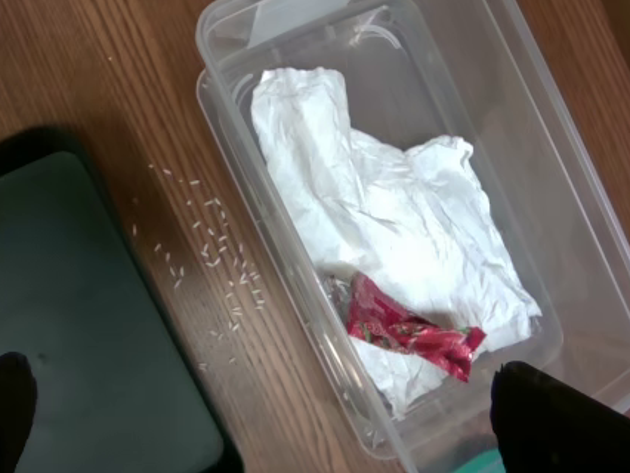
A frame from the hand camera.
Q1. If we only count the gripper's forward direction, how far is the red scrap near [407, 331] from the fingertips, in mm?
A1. 198 mm

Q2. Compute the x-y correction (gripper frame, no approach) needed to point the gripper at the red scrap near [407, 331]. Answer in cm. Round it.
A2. Right 10 cm, down 15 cm

